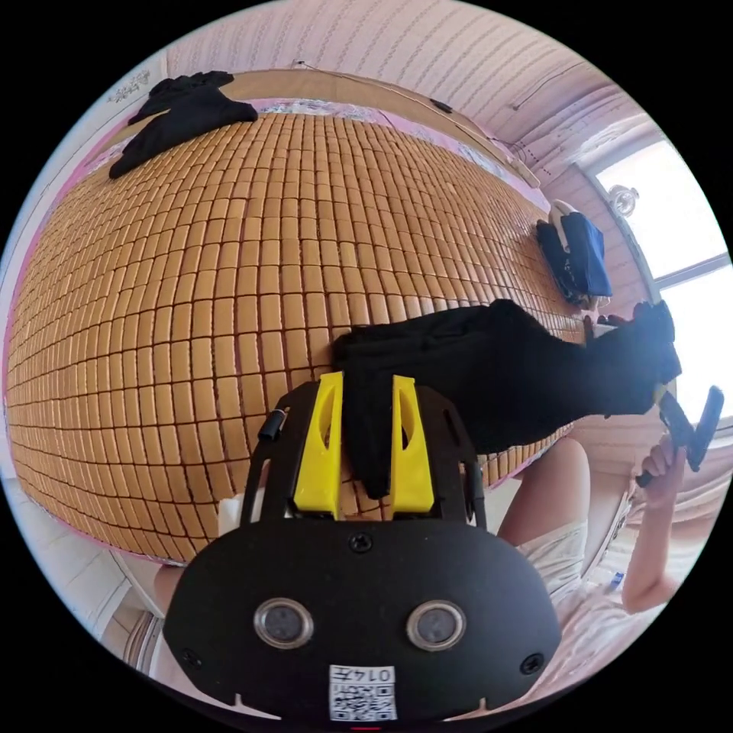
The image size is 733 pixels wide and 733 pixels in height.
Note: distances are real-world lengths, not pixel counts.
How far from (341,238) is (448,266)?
0.692 ft

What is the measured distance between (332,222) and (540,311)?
0.580m

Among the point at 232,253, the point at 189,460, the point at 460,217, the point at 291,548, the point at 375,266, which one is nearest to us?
the point at 291,548

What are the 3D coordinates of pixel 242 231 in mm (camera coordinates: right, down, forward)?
(-189, -213, 245)

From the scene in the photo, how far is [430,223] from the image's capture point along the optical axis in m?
0.376

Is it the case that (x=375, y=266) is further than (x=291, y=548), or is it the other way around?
(x=375, y=266)

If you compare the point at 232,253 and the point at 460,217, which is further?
the point at 460,217

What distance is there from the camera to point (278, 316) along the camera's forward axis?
0.818ft

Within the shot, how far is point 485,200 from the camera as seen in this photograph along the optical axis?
491 mm

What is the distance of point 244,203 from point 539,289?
2.506ft

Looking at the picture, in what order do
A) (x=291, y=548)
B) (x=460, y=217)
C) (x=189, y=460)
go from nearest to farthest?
(x=291, y=548), (x=189, y=460), (x=460, y=217)

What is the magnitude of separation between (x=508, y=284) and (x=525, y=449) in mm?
386

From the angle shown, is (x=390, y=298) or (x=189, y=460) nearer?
(x=189, y=460)

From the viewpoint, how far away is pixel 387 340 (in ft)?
0.958

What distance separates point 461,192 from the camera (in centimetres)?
44.7

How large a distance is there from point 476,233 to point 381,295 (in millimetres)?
367

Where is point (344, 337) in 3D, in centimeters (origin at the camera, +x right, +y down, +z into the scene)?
(-3.1, -4.7, 27.1)

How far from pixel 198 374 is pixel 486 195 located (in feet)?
2.923

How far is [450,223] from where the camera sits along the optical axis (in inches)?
15.82

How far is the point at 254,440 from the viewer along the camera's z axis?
0.226 m

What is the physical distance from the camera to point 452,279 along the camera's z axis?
1.208 ft

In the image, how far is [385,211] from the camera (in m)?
0.339

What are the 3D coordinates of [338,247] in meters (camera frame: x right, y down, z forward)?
(-0.048, -0.196, 0.298)
